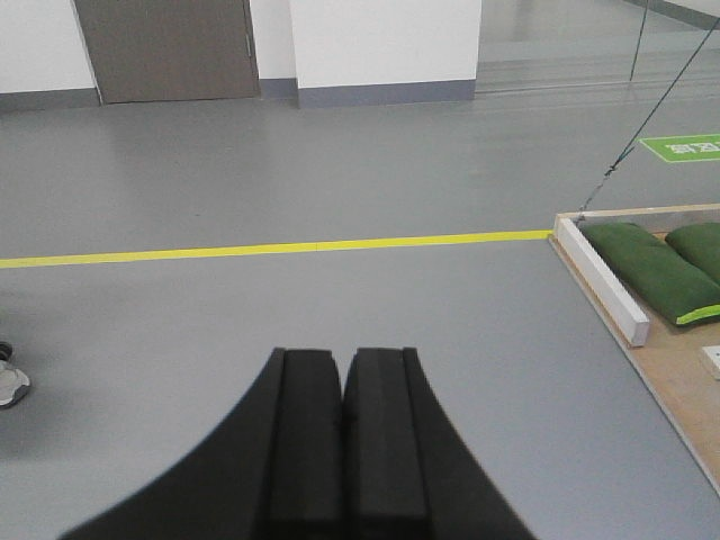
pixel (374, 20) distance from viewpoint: 284.6 centimeters
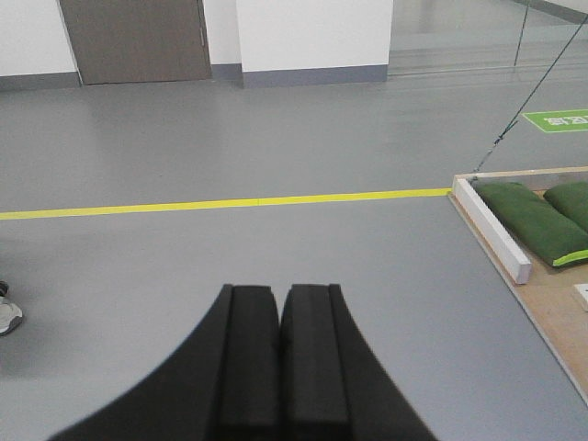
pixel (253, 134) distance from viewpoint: 239.7 centimeters
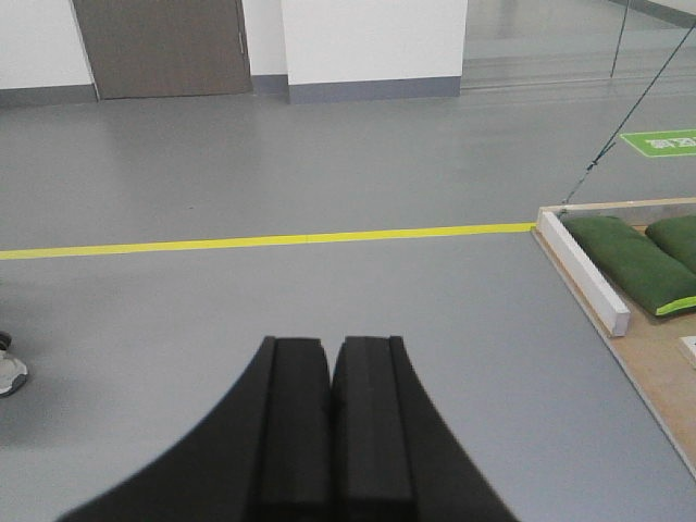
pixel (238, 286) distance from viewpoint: 162.0 centimeters
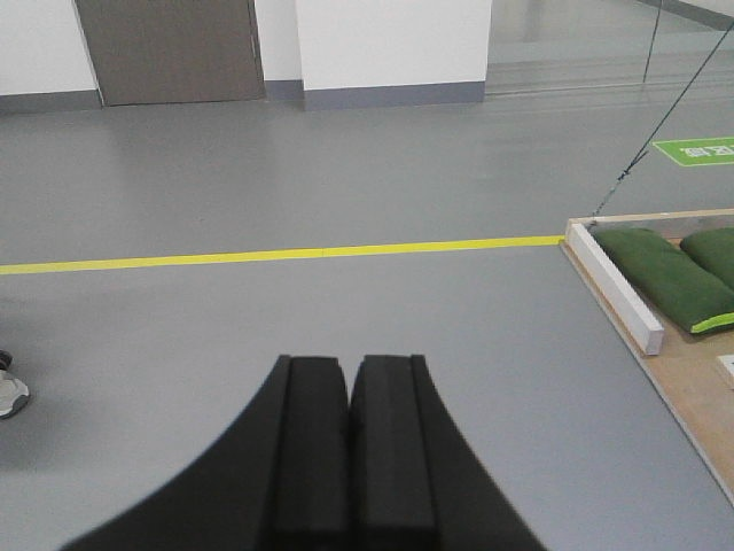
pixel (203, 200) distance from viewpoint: 219.8 centimeters
